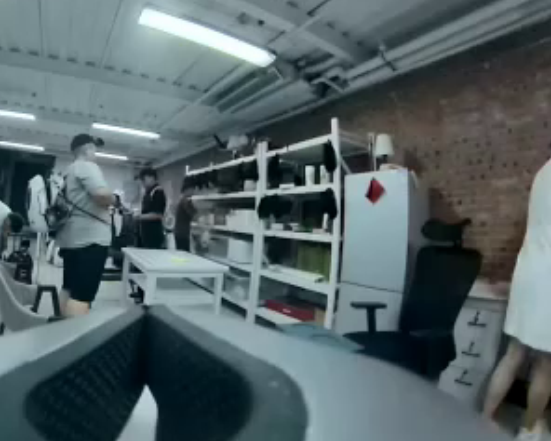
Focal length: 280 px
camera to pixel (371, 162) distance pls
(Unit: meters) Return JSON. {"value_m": 2.87}
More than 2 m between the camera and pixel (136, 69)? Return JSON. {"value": true}
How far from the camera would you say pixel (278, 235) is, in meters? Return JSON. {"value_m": 2.98}
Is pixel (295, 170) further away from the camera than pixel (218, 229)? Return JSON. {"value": false}
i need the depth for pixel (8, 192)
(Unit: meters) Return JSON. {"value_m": 3.11}
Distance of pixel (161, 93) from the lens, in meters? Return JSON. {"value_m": 3.15}
